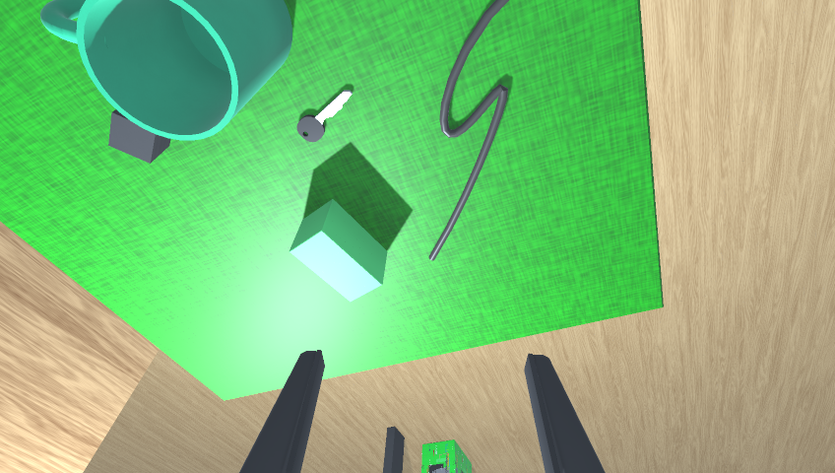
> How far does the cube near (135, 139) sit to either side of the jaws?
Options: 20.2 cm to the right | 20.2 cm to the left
20.2 cm to the left
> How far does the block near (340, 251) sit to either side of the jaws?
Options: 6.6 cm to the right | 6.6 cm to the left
6.6 cm to the left
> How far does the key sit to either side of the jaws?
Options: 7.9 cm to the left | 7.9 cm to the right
7.9 cm to the left
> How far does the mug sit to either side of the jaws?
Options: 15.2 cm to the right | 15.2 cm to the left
15.2 cm to the left
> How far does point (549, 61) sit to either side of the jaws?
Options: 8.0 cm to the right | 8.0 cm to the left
8.0 cm to the right
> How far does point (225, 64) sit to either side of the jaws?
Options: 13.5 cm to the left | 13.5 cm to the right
13.5 cm to the left
